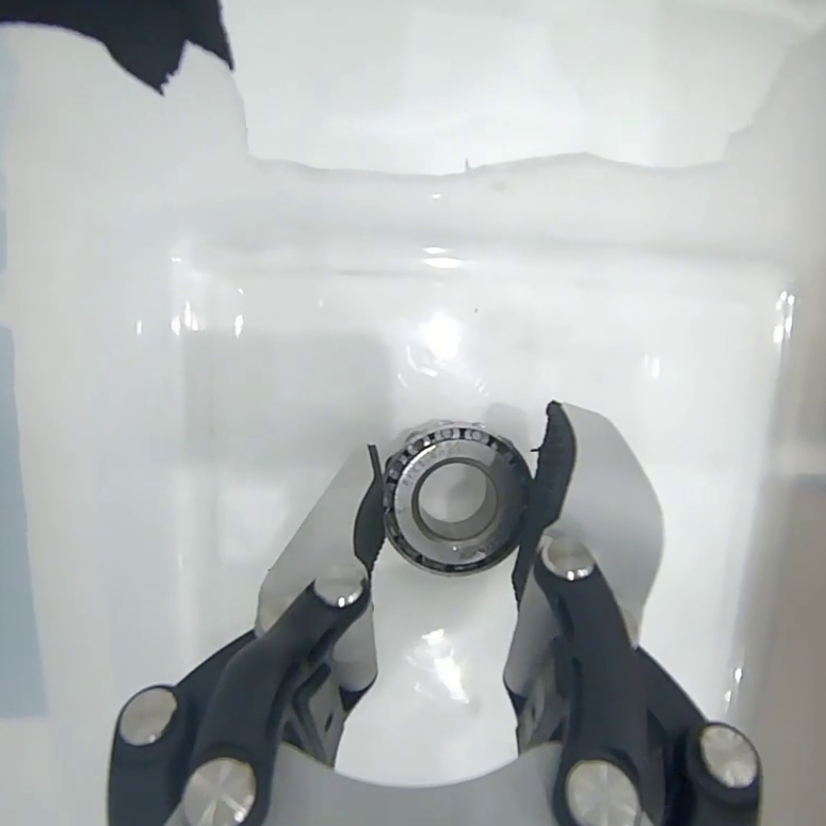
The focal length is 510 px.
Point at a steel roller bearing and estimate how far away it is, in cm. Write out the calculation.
Pixel: (455, 506)
Edges: (457, 422), (457, 573)
Size in the image = 573 - 422 = 151 px
True size ~ 3.7 cm
Depth = focal length * true size / size in the image = 510 * 3.7 / 151 = 12.5 cm
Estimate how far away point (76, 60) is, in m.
0.12
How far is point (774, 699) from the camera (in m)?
0.14
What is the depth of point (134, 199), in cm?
12.4
